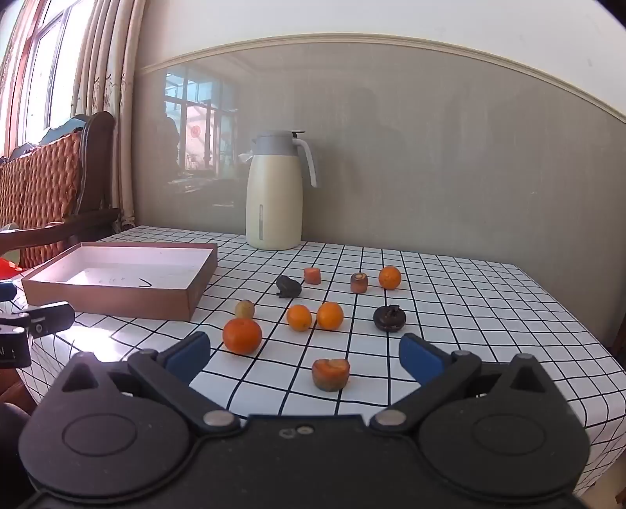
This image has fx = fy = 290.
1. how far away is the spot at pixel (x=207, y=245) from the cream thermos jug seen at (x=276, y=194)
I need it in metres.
Approximately 0.190 metres
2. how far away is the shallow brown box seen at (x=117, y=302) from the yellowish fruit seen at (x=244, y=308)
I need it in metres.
Approximately 0.182 metres
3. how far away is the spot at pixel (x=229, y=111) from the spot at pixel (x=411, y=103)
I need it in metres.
Approximately 0.484 metres
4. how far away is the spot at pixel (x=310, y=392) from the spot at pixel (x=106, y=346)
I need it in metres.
Approximately 0.246 metres
